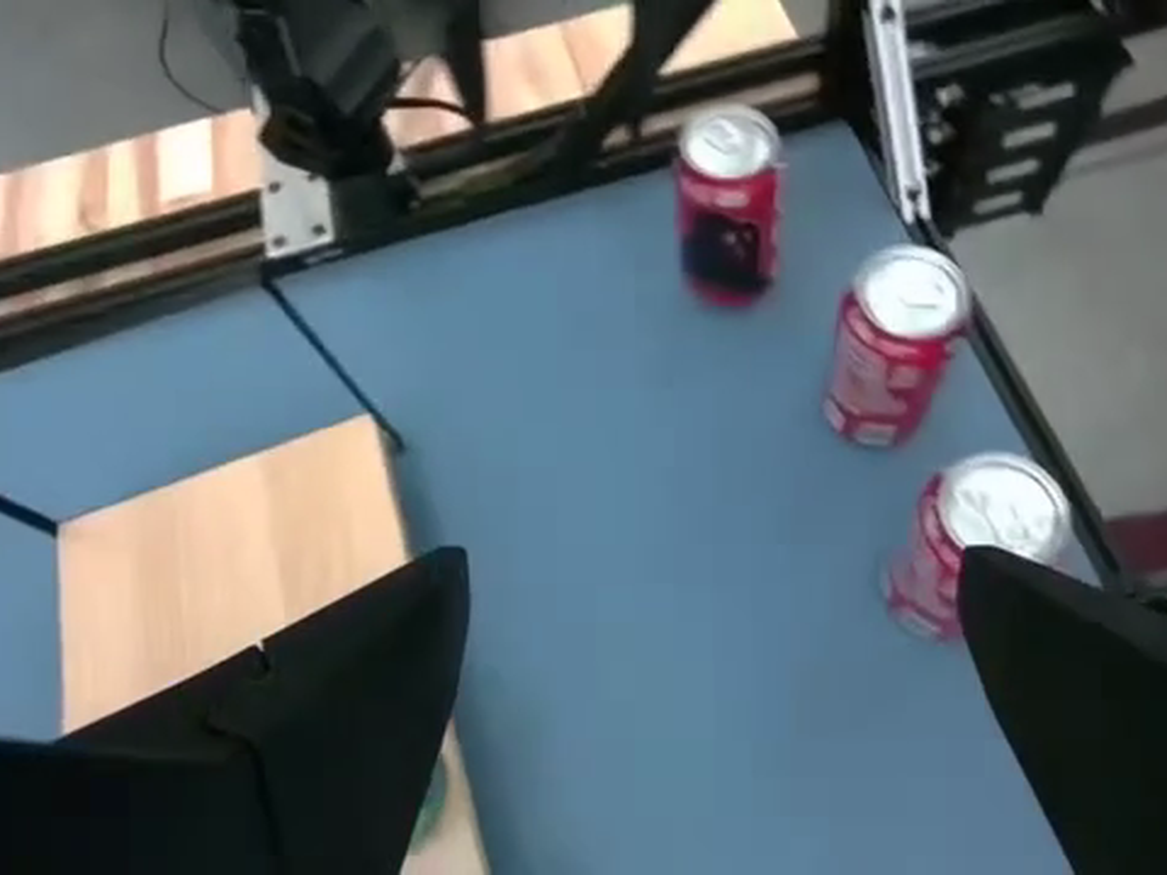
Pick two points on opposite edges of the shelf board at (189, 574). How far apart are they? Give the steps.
Real size ≈ 19.5 cm
Opposite edges: (61, 629), (392, 487)
Size in the image = √((392 − 61)² + (629 − 487)²) = 360 px
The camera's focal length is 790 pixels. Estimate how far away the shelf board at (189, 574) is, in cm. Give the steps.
Depth = focal length × real size ÷ size in the image = 790 × 19.5 ÷ 360 = 42.8 cm
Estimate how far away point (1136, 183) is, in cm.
158.2
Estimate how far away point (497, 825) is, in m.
0.410
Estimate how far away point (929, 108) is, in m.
0.619
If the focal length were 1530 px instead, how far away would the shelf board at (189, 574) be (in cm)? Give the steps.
Depth = focal length × real size ÷ size in the image = 1530 × 19.5 ÷ 360 = 82.9 cm
